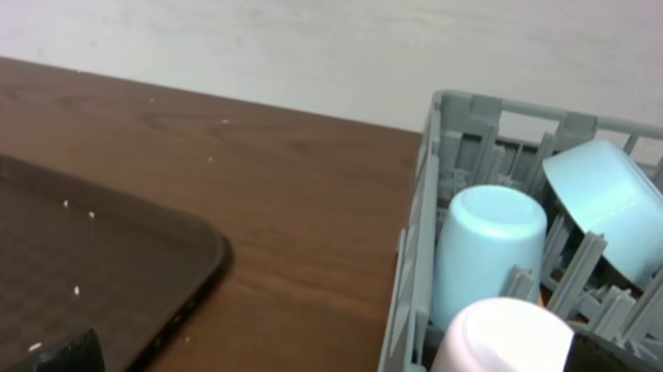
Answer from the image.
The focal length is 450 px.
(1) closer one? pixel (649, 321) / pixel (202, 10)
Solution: Pixel (649, 321).
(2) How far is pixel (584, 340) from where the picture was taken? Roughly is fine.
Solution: 8 cm.
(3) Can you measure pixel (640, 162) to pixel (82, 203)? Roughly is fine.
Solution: 54 cm.
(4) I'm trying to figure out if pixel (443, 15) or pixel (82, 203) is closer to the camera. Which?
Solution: Pixel (82, 203).
